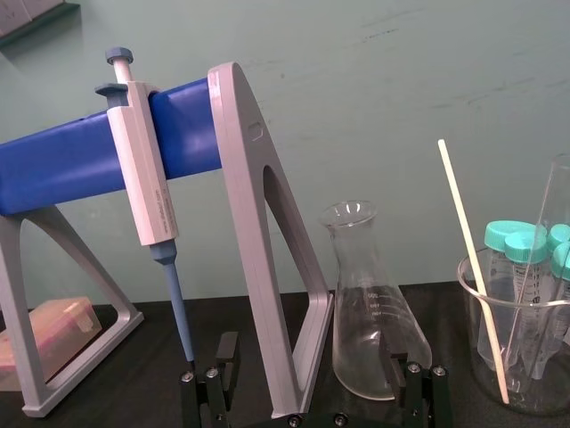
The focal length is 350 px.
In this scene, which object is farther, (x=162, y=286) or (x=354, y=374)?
(x=162, y=286)

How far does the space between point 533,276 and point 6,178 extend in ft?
1.468

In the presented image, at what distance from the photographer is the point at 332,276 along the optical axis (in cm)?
74.3

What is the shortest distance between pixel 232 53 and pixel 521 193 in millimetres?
534

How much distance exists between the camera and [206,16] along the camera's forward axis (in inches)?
23.46

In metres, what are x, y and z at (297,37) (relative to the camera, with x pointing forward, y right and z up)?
(0.567, 0.014, 0.297)

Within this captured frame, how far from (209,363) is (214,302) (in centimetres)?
12.0

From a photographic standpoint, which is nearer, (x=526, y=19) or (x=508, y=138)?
(x=526, y=19)

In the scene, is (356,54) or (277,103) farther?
(277,103)

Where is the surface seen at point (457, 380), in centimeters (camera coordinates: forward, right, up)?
(27.7, 13.4, -12.8)

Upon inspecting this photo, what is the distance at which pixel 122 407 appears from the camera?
34.8 centimetres

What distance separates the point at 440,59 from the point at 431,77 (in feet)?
0.086

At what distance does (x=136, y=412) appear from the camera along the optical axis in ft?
1.109

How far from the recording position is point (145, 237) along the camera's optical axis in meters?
0.256

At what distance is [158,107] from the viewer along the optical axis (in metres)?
0.270

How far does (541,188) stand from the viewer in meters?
0.542

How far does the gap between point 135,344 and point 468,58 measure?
604 mm

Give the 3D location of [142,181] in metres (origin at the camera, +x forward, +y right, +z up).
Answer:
(0.251, -0.105, 0.028)

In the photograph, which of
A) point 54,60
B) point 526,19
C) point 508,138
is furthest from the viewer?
point 54,60

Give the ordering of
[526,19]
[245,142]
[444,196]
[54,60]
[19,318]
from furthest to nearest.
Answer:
[54,60]
[444,196]
[526,19]
[19,318]
[245,142]

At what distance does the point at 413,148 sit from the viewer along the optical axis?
576 mm

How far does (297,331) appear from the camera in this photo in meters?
0.385

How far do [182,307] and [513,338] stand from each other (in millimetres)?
233
